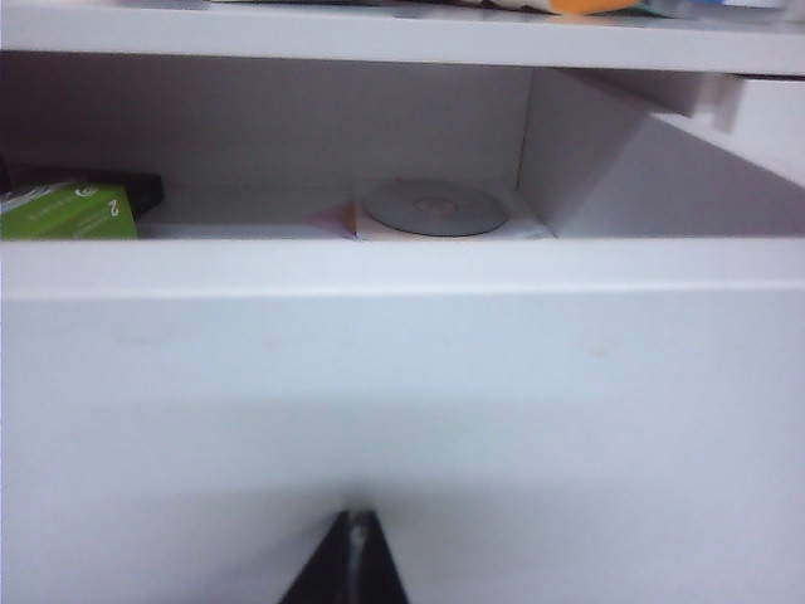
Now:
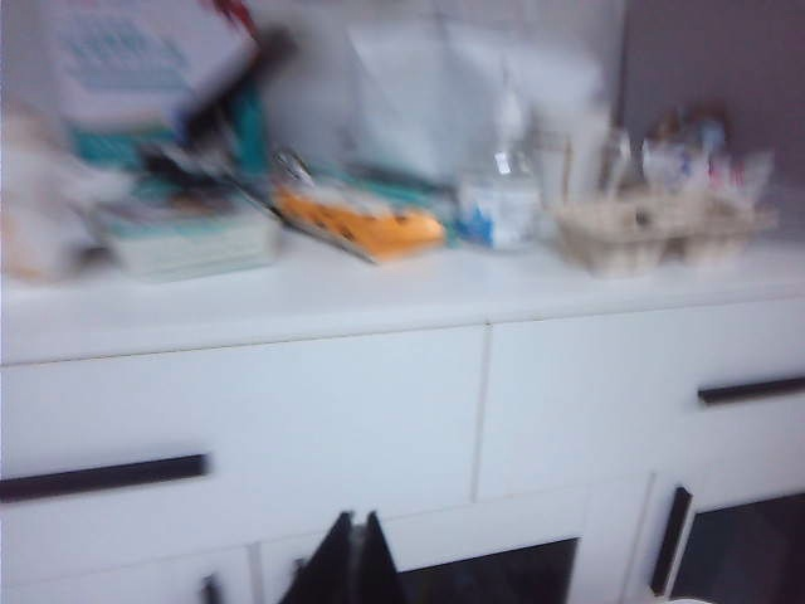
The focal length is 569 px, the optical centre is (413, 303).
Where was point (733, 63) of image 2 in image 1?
out of view
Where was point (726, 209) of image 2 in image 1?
out of view
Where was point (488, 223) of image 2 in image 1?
out of view
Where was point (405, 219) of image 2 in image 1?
out of view
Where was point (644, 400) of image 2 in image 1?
out of view
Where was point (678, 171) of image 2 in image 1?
out of view
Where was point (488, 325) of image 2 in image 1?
[741, 82]
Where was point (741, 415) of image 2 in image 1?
out of view
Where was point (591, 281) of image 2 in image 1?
out of view
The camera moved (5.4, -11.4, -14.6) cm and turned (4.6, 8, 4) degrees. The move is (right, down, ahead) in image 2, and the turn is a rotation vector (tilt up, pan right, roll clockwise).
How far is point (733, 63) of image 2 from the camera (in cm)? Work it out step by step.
In image 1: out of view, so can't triangulate
Depth by eye ≈ 86.2 cm
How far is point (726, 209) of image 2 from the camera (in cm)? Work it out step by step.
In image 1: out of view, so can't triangulate
Depth by eye ≈ 56.1 cm
